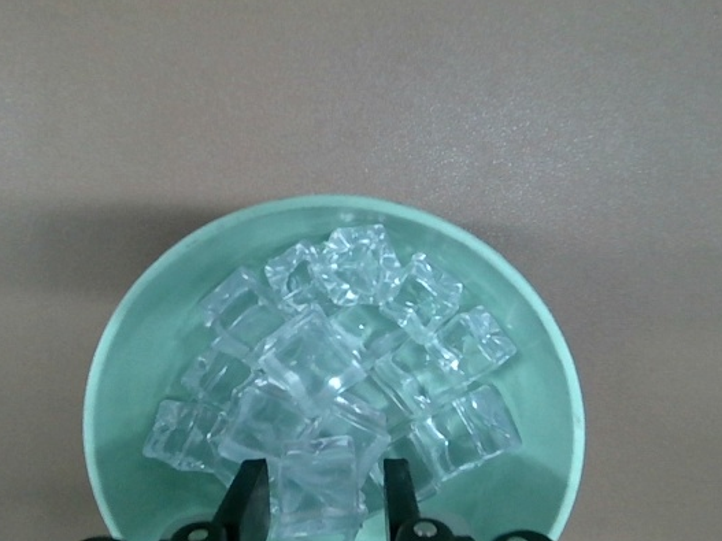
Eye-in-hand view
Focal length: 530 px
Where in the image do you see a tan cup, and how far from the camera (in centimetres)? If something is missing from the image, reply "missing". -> missing
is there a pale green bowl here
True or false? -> True.
